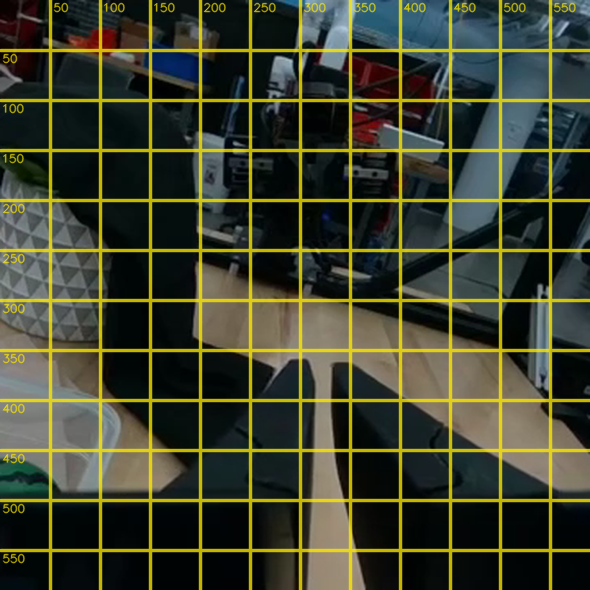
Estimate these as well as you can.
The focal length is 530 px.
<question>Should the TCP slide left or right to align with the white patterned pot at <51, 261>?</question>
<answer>Left</answer>
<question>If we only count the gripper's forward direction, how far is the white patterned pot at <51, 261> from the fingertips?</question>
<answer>32.1 cm</answer>
